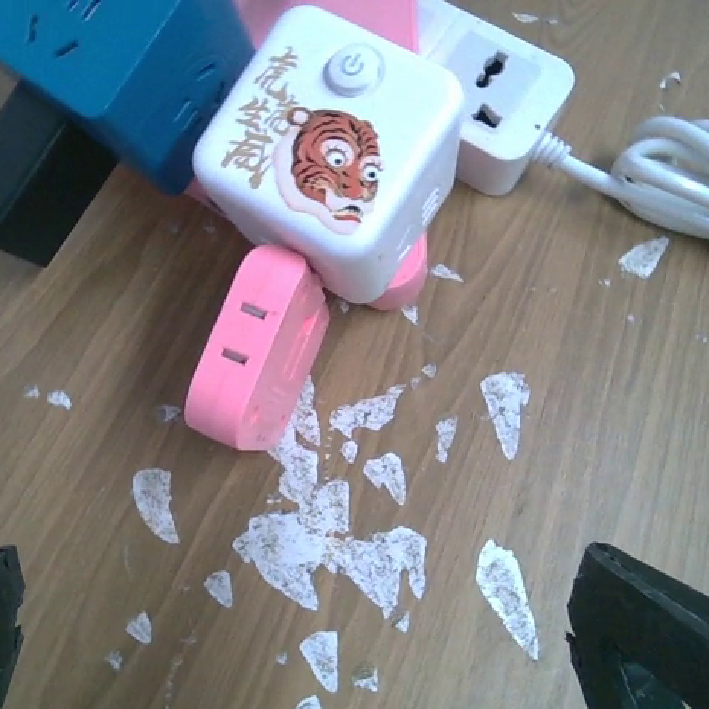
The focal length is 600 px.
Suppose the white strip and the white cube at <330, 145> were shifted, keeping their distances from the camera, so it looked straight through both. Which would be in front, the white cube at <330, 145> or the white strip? The white cube.
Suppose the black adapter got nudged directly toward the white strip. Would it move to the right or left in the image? Right.
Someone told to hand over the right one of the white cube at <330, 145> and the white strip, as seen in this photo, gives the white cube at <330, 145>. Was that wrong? Yes.
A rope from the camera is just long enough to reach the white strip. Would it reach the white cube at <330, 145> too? Yes.
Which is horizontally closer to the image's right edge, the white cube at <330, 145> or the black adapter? The white cube.
